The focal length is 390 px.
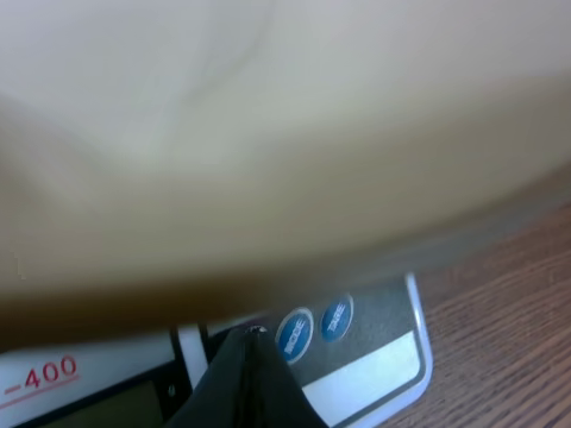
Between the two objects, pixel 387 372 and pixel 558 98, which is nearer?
pixel 387 372

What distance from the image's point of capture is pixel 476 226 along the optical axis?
0.176 metres

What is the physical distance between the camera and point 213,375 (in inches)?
2.71

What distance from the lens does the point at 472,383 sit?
158 mm

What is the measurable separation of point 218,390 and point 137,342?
34 millimetres

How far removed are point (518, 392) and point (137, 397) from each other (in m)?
0.158

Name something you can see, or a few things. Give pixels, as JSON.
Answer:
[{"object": "bowl", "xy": [231, 131]}]

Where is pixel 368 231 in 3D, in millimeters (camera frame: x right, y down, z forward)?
(31, 7, 151)

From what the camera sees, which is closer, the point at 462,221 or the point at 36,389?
the point at 36,389

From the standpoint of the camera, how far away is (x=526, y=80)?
206mm

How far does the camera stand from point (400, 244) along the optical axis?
0.157 m

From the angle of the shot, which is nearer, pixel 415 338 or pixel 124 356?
pixel 124 356

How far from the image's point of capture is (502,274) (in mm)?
177

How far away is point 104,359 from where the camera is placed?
0.277 ft

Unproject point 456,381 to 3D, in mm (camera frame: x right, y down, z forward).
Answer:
(66, 65, 155)

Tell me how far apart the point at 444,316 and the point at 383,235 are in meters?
0.041

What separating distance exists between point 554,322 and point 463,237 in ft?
0.212

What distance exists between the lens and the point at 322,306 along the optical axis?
0.114 metres
